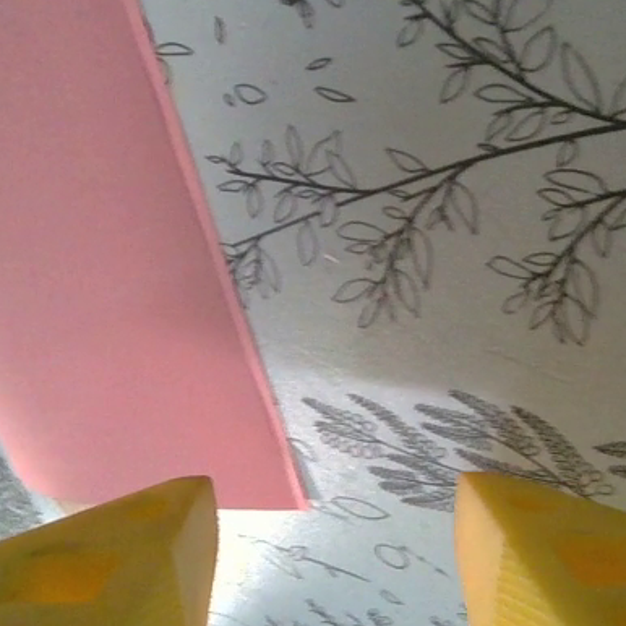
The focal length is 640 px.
[request] what's the side-to-side gap from the fingers to the paper located at [18, 200]
Use inches.
[reply] Left 2.6 inches.
[request] Give the along-axis distance from the fingertip plane to the paper located at [18, 200]. Use inches.
[reply] Approximately 2.2 inches.
